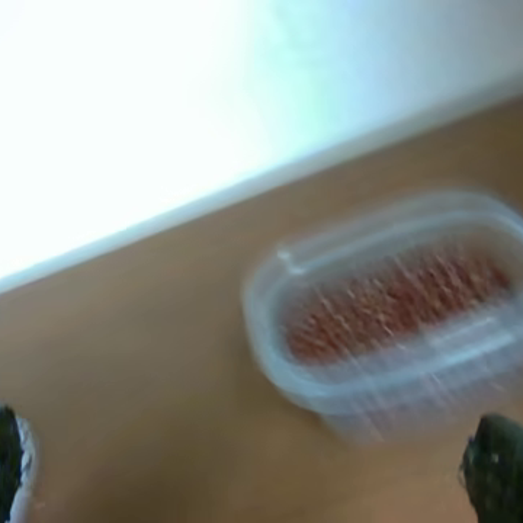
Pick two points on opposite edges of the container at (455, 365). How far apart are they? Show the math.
Actual span: about 13.0 cm
Edge pixels: (378, 210), (447, 417)
Span in the image = sqrt((447 - 378)^2 + (417 - 210)^2) = 218 px
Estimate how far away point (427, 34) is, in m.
0.53
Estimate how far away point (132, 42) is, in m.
0.49
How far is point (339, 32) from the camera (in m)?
0.51
